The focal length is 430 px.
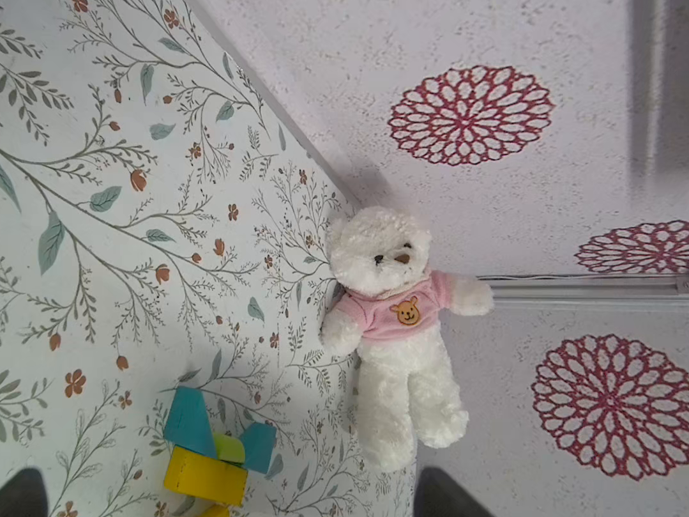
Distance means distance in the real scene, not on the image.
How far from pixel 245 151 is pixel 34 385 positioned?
28.9cm

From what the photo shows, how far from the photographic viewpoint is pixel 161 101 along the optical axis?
1.123 ft

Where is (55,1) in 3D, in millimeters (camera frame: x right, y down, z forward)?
(-203, -172, 261)

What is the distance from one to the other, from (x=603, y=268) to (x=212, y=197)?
71.7cm

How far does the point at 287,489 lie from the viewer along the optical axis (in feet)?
1.556

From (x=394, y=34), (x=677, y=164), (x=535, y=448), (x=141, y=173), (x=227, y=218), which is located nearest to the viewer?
(x=141, y=173)

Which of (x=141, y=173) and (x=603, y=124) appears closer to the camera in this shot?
(x=141, y=173)

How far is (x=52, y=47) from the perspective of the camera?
0.843 feet

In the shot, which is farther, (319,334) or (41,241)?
(319,334)

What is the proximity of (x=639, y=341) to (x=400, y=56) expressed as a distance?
648mm

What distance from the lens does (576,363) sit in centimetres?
87.6

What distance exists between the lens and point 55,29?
26.0 centimetres

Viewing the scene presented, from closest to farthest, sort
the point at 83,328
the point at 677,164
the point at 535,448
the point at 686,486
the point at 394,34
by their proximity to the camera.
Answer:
the point at 83,328
the point at 394,34
the point at 677,164
the point at 686,486
the point at 535,448

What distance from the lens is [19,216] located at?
9.21 inches

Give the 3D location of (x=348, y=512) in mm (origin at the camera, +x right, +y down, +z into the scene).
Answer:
(-2, 313, 592)

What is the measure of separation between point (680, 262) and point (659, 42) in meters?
0.452

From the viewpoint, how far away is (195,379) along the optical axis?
36.2 cm

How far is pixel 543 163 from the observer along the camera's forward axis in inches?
24.36

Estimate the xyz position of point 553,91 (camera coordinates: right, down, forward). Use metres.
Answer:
(0.208, -0.165, 0.511)

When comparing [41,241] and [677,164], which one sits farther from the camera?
[677,164]

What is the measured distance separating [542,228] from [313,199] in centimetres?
38.8

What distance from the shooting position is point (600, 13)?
427 millimetres

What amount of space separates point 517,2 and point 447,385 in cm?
42.7
